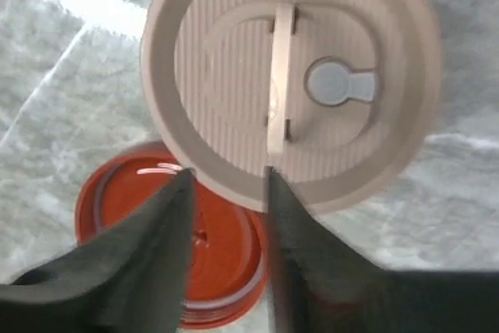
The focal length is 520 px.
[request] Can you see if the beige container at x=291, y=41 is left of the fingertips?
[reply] no
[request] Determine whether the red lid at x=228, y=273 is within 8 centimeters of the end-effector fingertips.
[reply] no
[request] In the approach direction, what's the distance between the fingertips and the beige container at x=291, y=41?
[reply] 63 millimeters
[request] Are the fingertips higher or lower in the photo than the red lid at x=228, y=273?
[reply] higher
